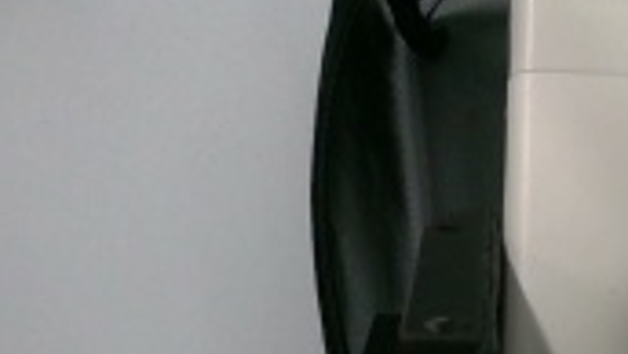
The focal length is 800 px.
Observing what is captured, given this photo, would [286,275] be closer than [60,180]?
Yes

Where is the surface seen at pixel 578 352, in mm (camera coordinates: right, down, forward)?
(29, 19, 83)

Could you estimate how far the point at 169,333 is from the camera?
22.7 cm

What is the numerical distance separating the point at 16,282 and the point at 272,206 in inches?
2.91

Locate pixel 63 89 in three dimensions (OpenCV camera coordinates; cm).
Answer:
(-7.4, -2.6, 26.8)

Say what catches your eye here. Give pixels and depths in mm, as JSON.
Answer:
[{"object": "white rectangular bar", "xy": [582, 249], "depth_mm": 86}]

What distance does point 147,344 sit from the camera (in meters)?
0.227

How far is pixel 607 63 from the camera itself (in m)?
0.094

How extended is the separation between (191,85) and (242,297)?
7.1cm

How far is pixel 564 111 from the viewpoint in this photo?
0.092 meters

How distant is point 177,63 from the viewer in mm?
262

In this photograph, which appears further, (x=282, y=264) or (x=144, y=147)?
(x=144, y=147)

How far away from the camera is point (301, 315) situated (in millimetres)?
219

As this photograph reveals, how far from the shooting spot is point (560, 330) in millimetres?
84

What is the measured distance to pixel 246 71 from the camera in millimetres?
254

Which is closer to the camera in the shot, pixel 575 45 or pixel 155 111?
pixel 575 45

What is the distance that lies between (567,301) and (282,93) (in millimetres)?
171
